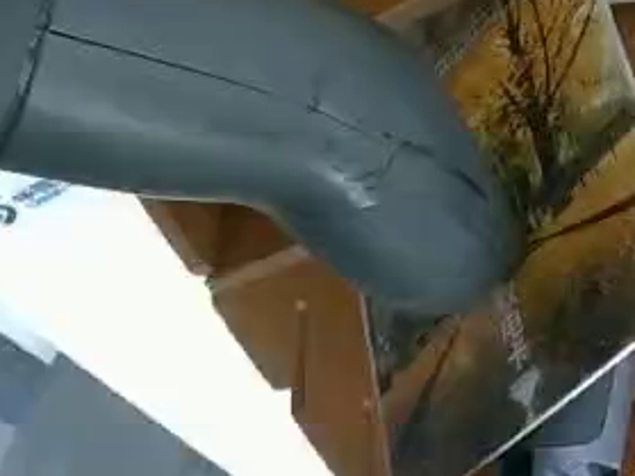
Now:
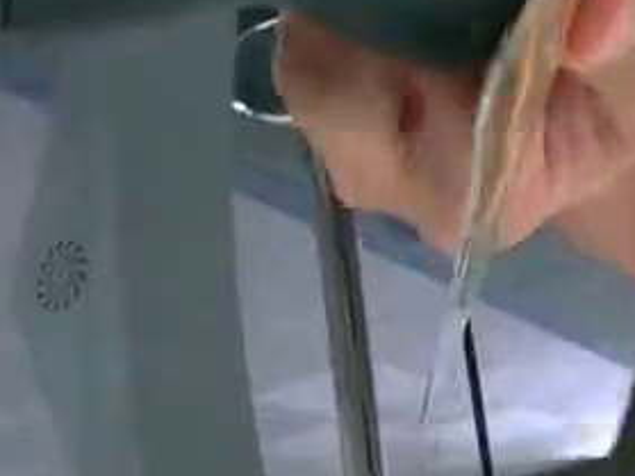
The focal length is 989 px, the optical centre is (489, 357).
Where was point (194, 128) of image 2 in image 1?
out of view
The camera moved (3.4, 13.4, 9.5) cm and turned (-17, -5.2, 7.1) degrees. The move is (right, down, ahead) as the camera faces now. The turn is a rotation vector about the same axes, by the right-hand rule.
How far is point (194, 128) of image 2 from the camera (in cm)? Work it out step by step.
Match in image 1: out of view, so can't triangulate
Estimated depth: about 131.3 cm
